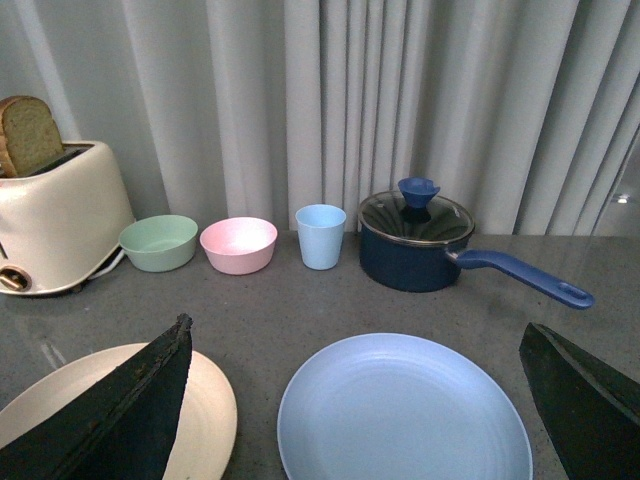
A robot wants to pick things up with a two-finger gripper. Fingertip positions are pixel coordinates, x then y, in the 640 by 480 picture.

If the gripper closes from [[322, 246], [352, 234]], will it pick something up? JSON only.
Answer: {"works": false, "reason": "blocked"}

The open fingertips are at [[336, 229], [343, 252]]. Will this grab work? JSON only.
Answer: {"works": true}

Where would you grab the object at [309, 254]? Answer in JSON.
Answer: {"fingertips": [[290, 240], [350, 243]]}

